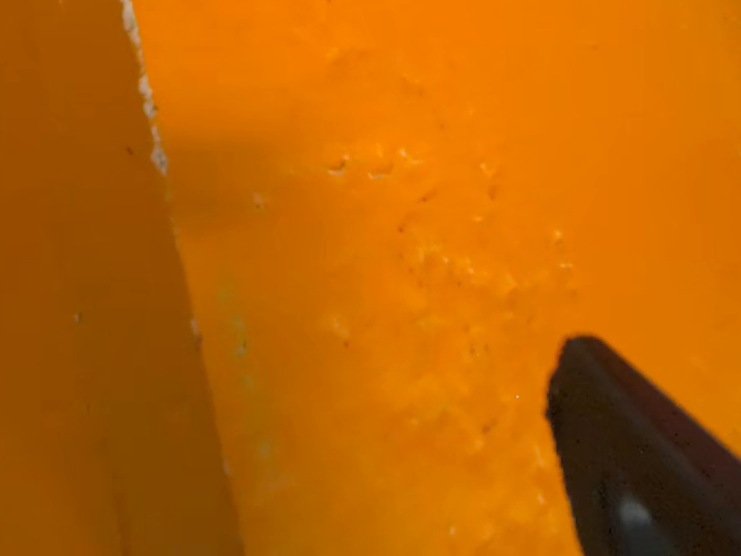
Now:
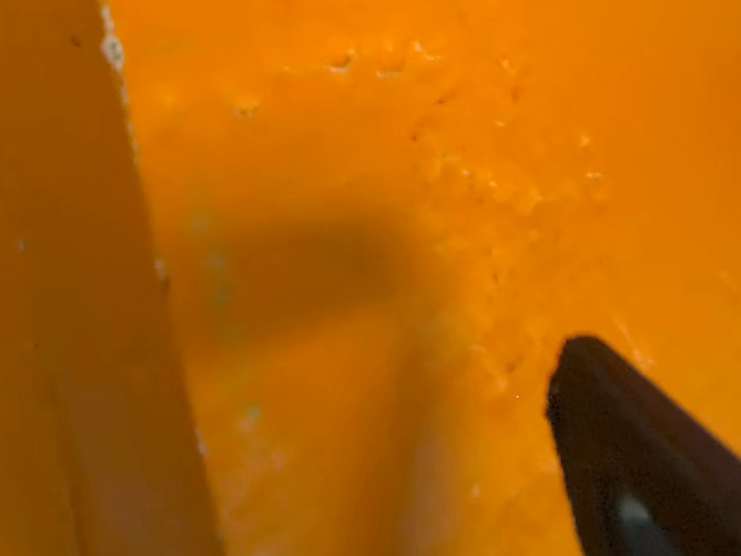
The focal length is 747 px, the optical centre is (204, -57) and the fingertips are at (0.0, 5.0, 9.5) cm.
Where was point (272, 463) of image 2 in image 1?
[282, 484]
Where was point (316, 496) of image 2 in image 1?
[321, 519]
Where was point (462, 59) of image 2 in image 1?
[442, 162]
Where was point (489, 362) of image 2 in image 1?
[466, 422]
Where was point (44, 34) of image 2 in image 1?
[104, 143]
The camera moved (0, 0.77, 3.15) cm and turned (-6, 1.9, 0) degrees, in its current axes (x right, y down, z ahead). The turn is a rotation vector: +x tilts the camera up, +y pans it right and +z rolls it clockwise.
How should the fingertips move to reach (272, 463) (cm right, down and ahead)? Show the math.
Match in image 1: (282, 484)
Lens distortion: small, but non-square pixels can throw off triangulation
Depth by eye ≈ 8.6 cm
Right of the camera ≈ 0.8 cm
Down from the camera ≈ 5.6 cm
Offset = (right, down, depth) − fingertips = (0.8, 5.6, 8.6) − (0.0, 5.0, 9.5) = (0.8, 0.6, -0.9) cm
Is that point where the fingertips would close? yes
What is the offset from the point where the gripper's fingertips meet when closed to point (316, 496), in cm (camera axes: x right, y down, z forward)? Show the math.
Match in image 1: (321, 519)
Lens distortion: small, but non-square pixels can throw off triangulation
Depth by eye ≈ 8.8 cm
Right of the camera ≈ 1.3 cm
Down from the camera ≈ 6.1 cm
Offset = (right, down, depth) − fingertips = (1.3, 6.1, 8.8) − (0.0, 5.0, 9.5) = (1.3, 1.1, -0.7) cm
Is that point where the fingertips would close? yes
